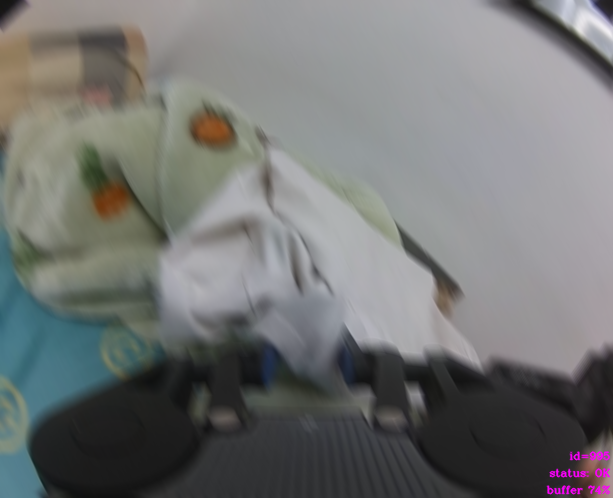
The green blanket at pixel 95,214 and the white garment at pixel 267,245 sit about 247 millimeters from each other.
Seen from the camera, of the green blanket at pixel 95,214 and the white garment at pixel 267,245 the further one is the green blanket.
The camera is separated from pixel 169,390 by 67 millimeters.
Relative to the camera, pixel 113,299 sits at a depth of 285 millimeters.
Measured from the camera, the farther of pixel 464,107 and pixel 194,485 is pixel 464,107.
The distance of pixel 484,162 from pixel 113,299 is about 528 millimeters.
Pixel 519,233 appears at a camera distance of 328 millimeters.
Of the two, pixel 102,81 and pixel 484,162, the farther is pixel 102,81.
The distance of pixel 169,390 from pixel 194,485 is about 34 millimeters.
